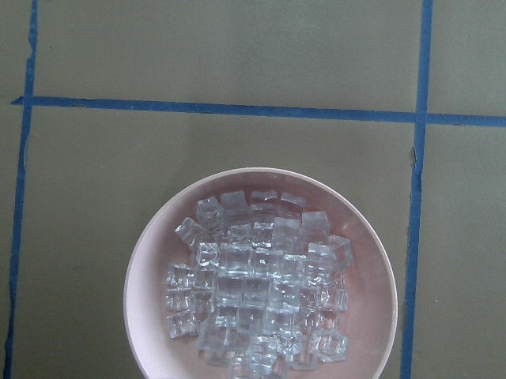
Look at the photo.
(1) To bring the pink bowl at (369, 320) to the ice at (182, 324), is the motion to the right or to the left in the image?
Solution: left
(2) At a 37 millimetres opening, is the ice narrow enough for the gripper fingers?
Solution: yes
